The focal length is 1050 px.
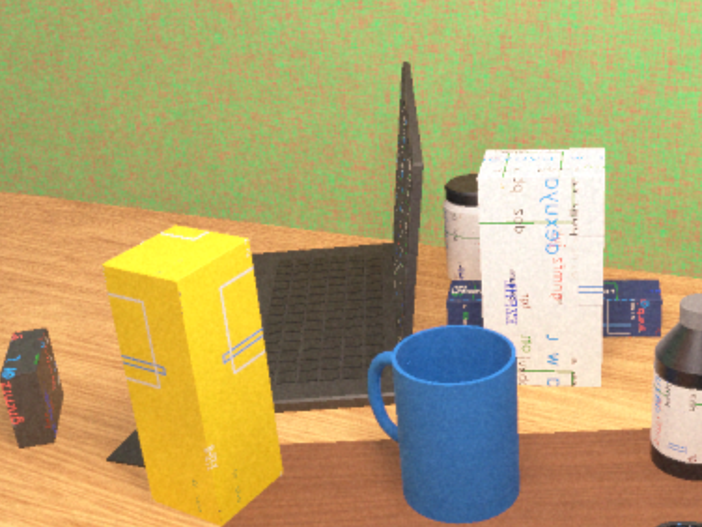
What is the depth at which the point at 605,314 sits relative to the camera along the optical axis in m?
0.93

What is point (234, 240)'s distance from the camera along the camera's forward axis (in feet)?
2.33

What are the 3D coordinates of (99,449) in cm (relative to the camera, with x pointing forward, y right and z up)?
(84.5, -20.3, -15.0)

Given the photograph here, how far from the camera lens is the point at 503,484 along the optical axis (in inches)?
28.02

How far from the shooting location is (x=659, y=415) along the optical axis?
28.88 inches

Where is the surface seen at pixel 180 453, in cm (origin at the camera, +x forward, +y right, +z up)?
(72.7, -11.9, -13.2)

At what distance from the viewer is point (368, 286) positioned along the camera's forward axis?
105.1 centimetres

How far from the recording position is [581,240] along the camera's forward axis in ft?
2.66

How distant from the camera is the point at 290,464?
0.80 meters

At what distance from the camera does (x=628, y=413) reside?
2.695 ft

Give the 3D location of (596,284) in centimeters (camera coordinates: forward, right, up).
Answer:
(82.4, 19.2, -1.7)

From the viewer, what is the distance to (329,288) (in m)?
1.05
